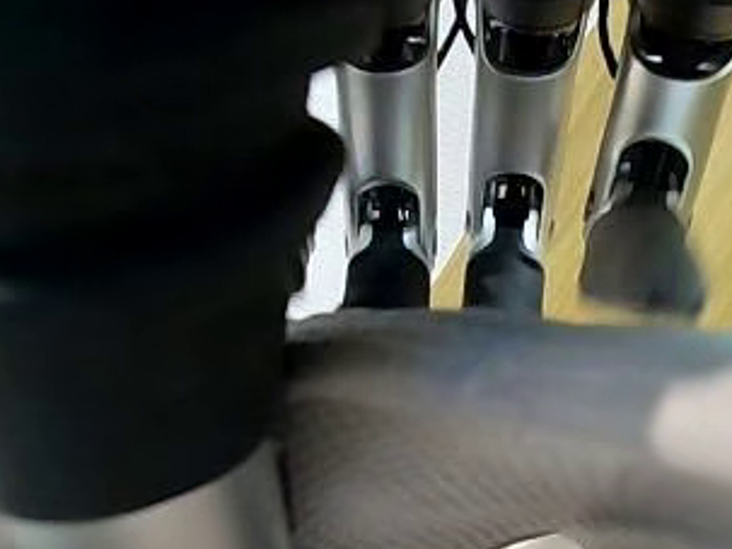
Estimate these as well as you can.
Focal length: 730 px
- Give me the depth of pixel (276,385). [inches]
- 2.4 inches
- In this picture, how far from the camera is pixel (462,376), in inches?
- 2.5 inches
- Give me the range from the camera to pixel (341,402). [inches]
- 2.7 inches
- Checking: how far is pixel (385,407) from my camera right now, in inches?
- 2.6 inches
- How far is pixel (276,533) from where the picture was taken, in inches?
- 2.6 inches
